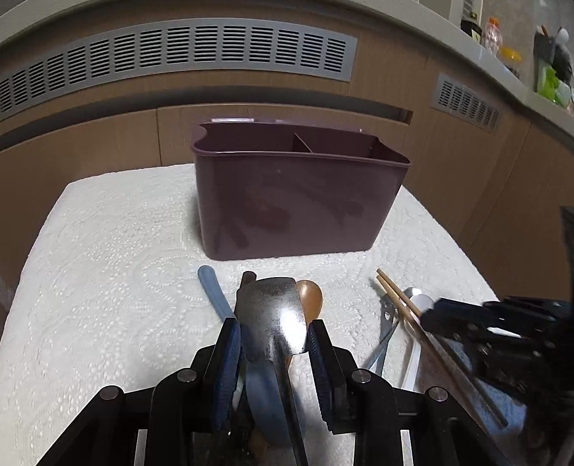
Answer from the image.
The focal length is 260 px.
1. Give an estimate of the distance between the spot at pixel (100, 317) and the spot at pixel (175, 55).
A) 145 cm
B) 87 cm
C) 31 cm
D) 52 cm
C
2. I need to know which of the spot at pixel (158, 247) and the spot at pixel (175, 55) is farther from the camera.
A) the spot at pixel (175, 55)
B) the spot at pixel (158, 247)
A
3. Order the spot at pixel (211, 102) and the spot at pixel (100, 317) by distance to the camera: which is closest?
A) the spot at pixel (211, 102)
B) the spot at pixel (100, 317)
B
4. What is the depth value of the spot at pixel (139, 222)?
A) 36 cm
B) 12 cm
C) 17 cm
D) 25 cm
D
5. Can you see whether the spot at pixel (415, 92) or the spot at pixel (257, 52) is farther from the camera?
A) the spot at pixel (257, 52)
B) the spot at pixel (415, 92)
B
